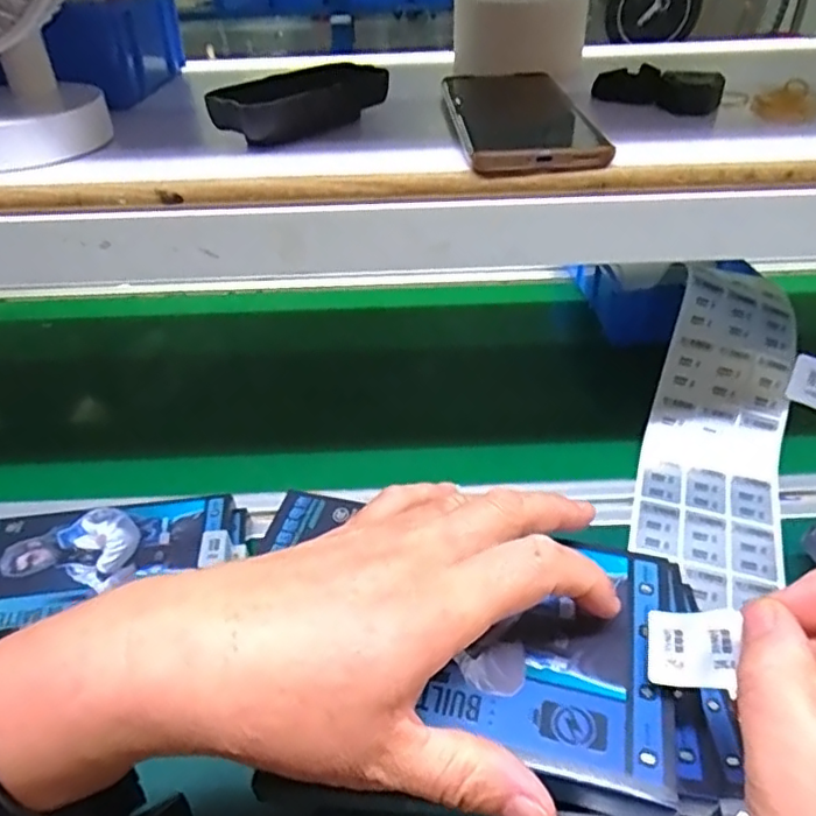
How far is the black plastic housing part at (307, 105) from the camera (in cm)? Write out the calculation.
Endpoints: (213, 125), (389, 83)
Actual size ~ 11.2 cm
Size in the image = sqrt((389 - 213)**2 + (125 - 83)**2) = 181 px
Focal length ~ 670 px
Distance = focal length * actual size / size in the image = 670 * 11.2 / 181 = 41.5 cm
